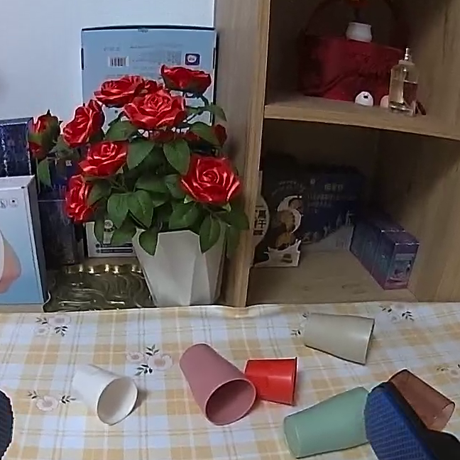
**After a 180-degree roll of the camera about its lens axis, is the green cup near <329, 426> pictured to the right or left of the pink cup near <222, 404>?**
Left.

**Packing a shelf left to right in the order shown in the photo, does the pink cup near <222, 404> go in before or after the green cup near <329, 426>?**
Before.

